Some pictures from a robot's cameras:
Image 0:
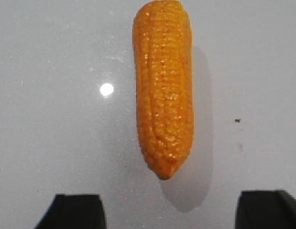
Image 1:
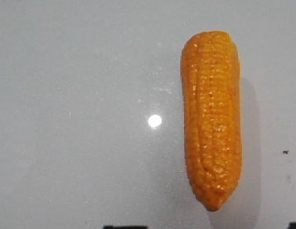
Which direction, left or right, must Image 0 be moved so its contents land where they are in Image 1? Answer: right
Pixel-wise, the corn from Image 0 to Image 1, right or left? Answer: right
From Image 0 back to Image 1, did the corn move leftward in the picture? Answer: no
